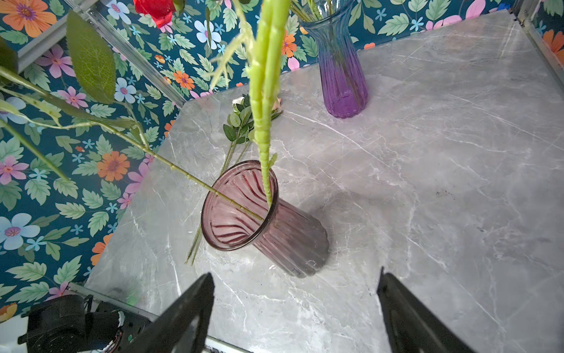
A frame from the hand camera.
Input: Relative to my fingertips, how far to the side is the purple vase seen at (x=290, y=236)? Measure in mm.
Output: left by 3 millimeters
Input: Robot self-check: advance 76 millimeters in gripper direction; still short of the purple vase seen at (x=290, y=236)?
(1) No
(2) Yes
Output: 2
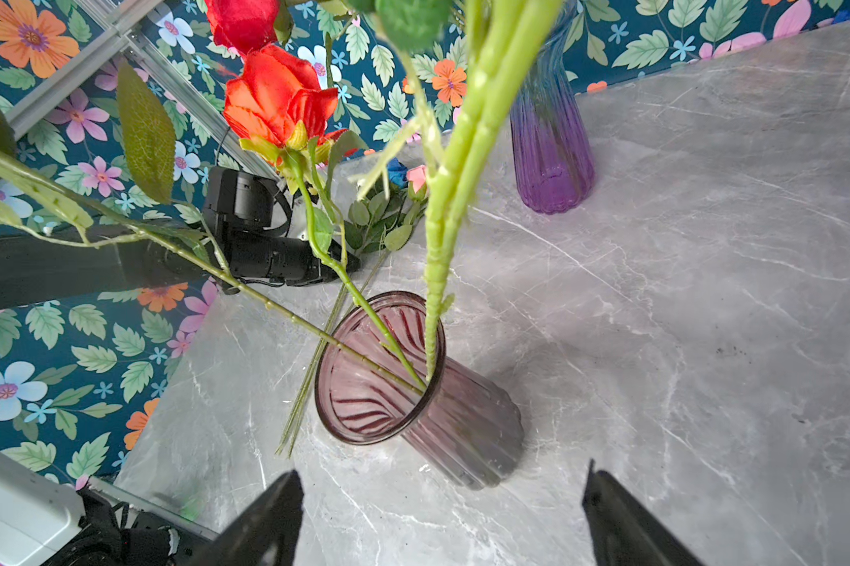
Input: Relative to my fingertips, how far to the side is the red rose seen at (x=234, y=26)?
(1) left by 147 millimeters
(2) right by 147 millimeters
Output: 1
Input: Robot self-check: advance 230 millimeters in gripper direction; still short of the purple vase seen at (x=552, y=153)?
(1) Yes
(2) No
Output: 1
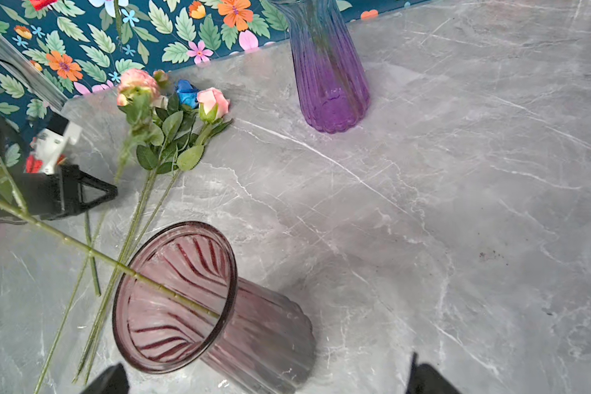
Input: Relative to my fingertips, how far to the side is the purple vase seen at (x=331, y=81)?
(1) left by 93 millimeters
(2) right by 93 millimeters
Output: 2
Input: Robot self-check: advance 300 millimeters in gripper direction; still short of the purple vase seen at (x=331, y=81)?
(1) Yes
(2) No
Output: 1
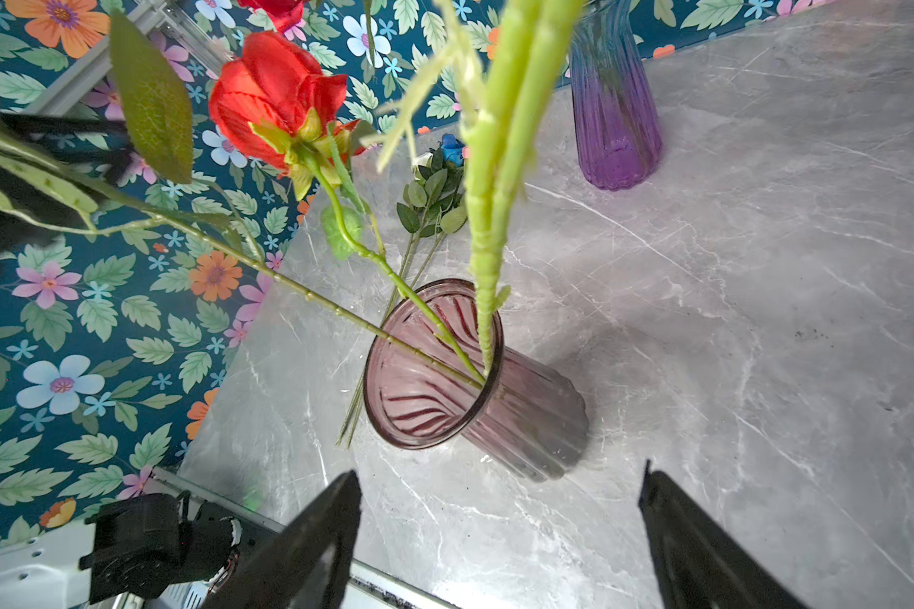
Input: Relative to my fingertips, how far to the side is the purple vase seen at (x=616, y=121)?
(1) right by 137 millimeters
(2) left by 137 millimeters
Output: 1
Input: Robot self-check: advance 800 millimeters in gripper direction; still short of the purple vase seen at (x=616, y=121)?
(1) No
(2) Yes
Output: 1
